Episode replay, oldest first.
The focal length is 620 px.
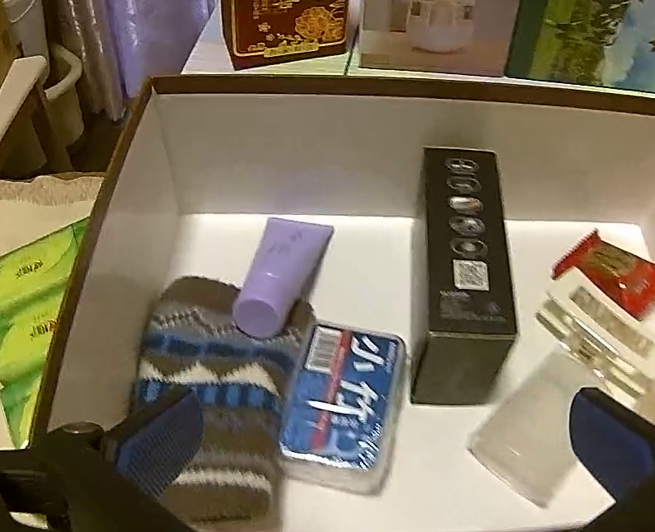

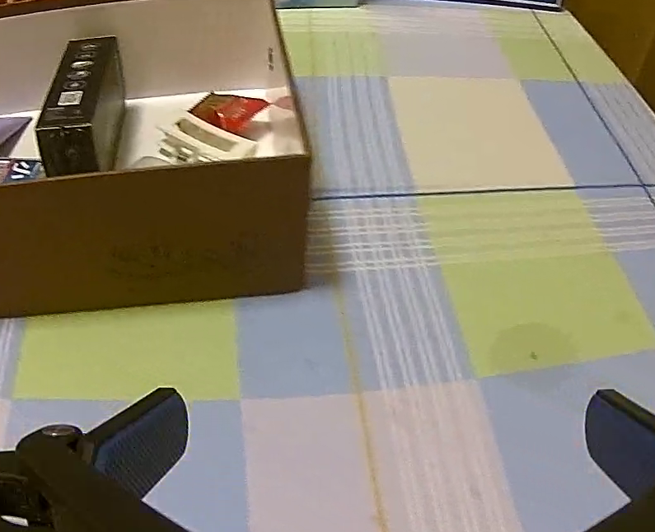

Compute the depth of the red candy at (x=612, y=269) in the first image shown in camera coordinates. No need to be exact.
Close to 359 mm.
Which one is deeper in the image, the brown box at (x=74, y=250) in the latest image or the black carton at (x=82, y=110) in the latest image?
the black carton
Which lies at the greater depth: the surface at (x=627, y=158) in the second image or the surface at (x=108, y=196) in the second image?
The surface at (x=627, y=158) in the second image is the farther one.
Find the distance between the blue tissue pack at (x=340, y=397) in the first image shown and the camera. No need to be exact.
Roughly 310 mm.
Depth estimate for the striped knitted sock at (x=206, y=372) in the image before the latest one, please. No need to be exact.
316 mm.
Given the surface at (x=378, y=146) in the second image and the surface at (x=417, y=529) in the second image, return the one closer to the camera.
That's the surface at (x=417, y=529) in the second image.
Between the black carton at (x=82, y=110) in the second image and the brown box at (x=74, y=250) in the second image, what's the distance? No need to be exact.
Looks like 122 mm.
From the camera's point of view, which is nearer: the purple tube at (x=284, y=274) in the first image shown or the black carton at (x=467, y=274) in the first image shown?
The black carton is closest.
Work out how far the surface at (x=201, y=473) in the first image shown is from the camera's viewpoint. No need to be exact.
Maybe 281 mm.
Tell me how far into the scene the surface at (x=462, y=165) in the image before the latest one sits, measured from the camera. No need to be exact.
I'd estimate 342 mm.
